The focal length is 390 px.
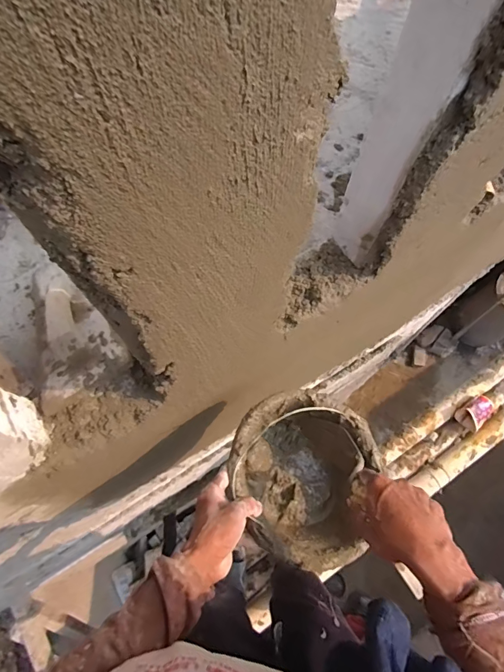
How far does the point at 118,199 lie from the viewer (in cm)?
20.2

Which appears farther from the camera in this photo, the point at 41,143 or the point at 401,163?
the point at 401,163

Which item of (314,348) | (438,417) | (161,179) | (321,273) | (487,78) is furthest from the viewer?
(438,417)

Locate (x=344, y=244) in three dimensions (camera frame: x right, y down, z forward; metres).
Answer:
(0.144, -0.143, 0.612)

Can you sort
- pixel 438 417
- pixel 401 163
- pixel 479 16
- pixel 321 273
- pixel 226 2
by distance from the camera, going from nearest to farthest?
pixel 226 2
pixel 479 16
pixel 401 163
pixel 321 273
pixel 438 417

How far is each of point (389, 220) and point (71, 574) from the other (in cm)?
277.4

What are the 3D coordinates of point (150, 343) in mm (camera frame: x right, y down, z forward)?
(-95, 7, 366)

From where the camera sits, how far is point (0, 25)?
0.120 metres

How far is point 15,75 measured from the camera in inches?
5.22

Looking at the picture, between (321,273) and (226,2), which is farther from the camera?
(321,273)

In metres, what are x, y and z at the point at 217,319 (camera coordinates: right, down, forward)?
(-0.035, -0.017, 0.403)

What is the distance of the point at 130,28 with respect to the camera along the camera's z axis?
0.140 meters

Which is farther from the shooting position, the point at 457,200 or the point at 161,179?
the point at 457,200

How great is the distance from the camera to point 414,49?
342 mm

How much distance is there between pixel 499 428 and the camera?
145.2 cm

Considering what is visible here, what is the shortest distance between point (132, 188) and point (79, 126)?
0.044 m

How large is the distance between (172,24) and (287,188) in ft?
0.473

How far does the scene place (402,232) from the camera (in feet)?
1.662

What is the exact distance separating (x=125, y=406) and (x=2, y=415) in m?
0.152

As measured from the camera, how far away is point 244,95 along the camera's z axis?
7.54 inches

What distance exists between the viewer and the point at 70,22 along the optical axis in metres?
0.129

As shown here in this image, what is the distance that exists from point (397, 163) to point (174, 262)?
30.0 centimetres

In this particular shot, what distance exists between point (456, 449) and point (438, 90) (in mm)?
1391
